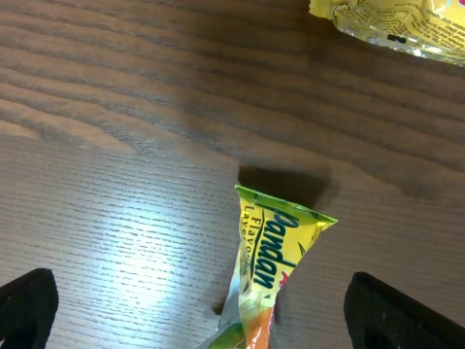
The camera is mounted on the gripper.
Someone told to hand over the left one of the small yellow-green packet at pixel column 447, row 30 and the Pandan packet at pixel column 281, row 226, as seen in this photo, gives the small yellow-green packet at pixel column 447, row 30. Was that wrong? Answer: Yes
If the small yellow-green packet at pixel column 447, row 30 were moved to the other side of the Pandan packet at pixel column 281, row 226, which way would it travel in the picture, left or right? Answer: Left
